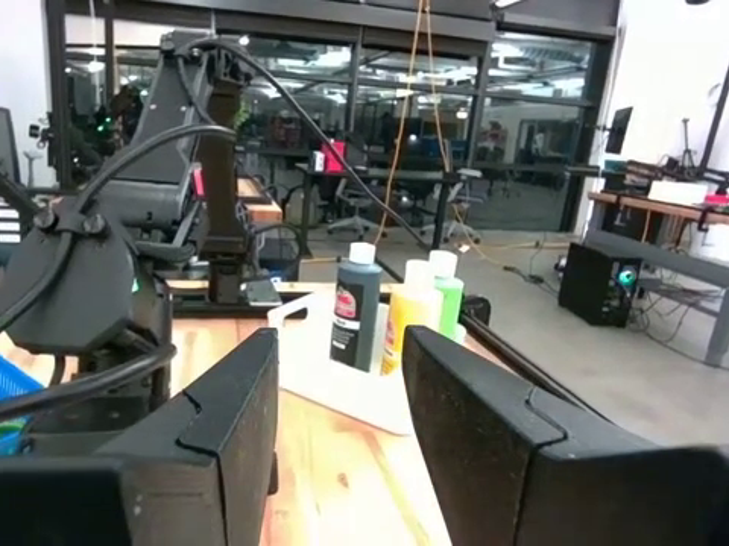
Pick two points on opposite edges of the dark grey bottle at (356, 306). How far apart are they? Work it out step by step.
Actual size ≈ 4.5 cm
Opposite edges: (336, 304), (377, 308)
Size in pixels = √((377 − 336)² + (308 − 304)²) = 41 px
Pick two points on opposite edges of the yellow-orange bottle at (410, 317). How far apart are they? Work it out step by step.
Actual size ≈ 4.5 cm
Opposite edges: (390, 315), (438, 321)
Size in pixels = √((438 − 390)² + (321 − 315)²) = 48 px
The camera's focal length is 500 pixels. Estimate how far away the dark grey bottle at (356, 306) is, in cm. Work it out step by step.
Distance = focal length × actual size ÷ size in pixels = 500 × 4.5 ÷ 41 = 54.9 cm
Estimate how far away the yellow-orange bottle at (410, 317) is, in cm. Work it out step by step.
Distance = focal length × actual size ÷ size in pixels = 500 × 4.5 ÷ 48 = 46.9 cm
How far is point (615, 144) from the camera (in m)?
3.976
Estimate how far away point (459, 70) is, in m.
4.601
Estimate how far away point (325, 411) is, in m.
0.516
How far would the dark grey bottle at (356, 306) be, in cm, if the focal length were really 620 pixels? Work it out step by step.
Distance = focal length × actual size ÷ size in pixels = 620 × 4.5 ÷ 41 = 68.0 cm
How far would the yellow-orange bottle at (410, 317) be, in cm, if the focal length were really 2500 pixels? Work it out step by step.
Distance = focal length × actual size ÷ size in pixels = 2500 × 4.5 ÷ 48 = 234.4 cm
